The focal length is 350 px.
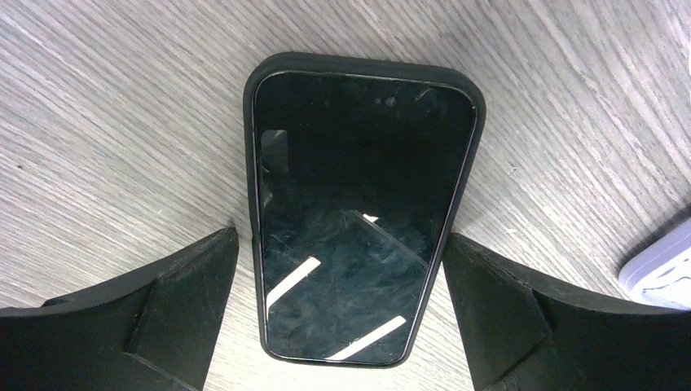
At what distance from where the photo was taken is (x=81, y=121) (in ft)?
0.405

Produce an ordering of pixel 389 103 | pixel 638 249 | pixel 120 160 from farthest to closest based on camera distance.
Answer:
pixel 638 249 → pixel 120 160 → pixel 389 103

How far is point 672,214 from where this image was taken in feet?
0.466

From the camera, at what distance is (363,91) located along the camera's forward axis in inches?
4.32

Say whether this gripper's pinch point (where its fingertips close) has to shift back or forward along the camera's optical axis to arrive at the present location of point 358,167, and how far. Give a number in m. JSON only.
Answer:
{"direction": "back", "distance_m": 0.026}

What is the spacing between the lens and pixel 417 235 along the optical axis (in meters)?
0.140

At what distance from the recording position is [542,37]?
0.107 metres

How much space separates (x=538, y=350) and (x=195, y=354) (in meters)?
0.095

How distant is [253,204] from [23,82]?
85 mm

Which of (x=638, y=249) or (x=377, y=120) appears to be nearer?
(x=377, y=120)

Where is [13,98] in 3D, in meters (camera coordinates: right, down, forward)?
(-0.113, -0.034, 0.119)

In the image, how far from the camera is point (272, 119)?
0.115 m

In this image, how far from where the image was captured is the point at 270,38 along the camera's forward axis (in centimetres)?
10.8

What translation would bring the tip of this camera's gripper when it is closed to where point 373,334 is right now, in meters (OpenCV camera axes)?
(0.017, 0.048, 0.020)

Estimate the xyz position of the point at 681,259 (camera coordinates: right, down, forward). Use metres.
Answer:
(0.146, 0.027, 0.151)

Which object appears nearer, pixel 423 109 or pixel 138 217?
pixel 423 109

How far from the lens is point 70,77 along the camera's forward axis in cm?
11.5

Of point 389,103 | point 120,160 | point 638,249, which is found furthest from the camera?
point 638,249

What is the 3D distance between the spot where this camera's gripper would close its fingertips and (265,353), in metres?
0.096

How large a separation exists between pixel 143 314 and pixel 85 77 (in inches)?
3.34

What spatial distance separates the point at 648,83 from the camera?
11.4 centimetres

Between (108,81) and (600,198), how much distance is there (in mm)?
185

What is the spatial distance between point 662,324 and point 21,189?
19.7 centimetres

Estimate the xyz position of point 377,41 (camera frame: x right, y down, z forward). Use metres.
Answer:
(0.010, -0.048, 0.108)

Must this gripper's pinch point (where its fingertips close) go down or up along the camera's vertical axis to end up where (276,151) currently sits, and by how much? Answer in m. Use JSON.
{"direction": "up", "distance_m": 0.034}

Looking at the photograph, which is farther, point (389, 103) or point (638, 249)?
point (638, 249)

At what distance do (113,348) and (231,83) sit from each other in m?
0.082
